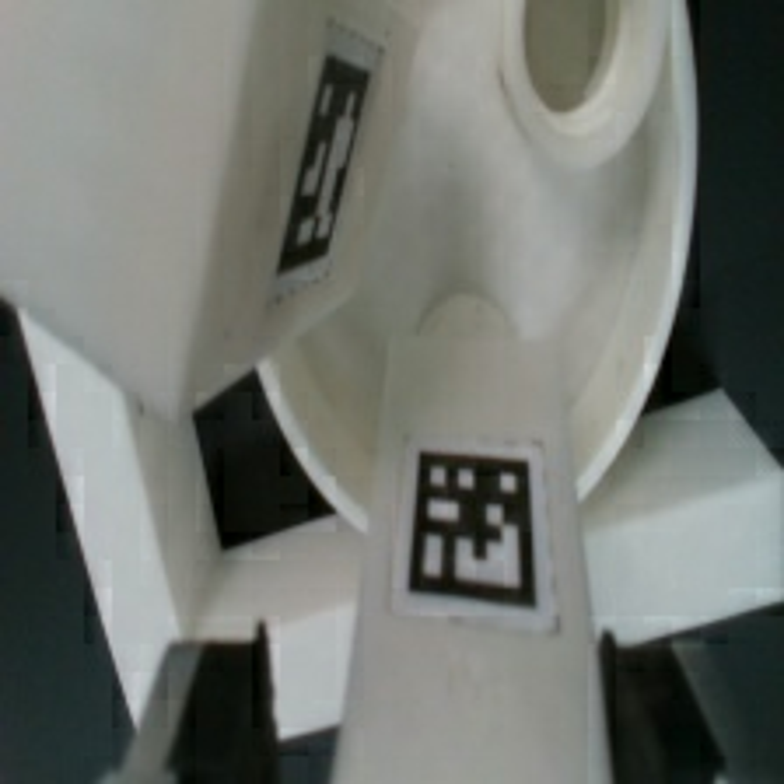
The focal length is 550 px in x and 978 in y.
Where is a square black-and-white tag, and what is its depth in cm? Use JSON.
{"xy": [470, 523], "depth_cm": 9.6}
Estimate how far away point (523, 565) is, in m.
0.091
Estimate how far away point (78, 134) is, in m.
0.061
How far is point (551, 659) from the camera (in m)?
0.080
